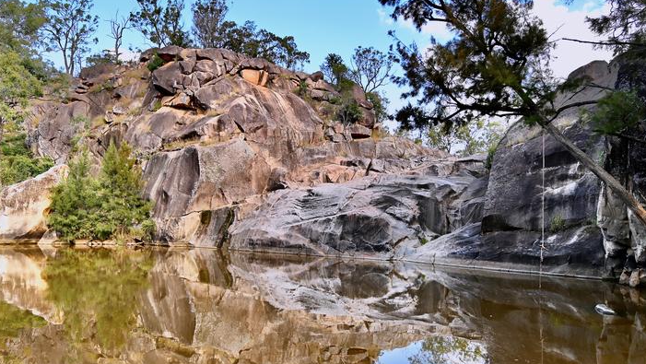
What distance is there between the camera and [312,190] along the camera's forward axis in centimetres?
2033

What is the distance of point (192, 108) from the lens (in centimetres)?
2628

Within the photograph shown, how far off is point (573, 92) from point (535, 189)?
20.8 ft

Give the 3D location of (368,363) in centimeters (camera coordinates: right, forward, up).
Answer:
(46, 508, -184)

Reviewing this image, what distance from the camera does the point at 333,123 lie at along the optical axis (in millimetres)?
30315

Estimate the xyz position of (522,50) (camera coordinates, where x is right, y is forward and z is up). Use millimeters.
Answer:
(2843, 6890, 1886)

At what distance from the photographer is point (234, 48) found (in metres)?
33.6

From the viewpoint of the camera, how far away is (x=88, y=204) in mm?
20607

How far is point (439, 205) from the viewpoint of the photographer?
57.9 ft

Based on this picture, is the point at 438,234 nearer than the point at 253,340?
No

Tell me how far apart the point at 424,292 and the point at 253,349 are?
16.9ft

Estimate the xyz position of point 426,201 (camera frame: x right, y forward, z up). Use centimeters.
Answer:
(373, 1776, -67)

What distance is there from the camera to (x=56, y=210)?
2034 cm

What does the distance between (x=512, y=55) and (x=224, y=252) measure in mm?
14629

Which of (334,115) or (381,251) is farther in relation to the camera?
(334,115)

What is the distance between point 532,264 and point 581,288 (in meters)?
2.58

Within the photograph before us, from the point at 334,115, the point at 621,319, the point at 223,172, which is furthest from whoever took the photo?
the point at 334,115

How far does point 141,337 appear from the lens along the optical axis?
5.93m

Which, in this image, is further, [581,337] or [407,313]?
[407,313]

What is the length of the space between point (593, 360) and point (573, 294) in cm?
470

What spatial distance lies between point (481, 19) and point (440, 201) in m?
11.3

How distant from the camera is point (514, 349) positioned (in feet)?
18.2

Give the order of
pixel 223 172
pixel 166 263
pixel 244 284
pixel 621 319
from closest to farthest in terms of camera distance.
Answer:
pixel 621 319, pixel 244 284, pixel 166 263, pixel 223 172
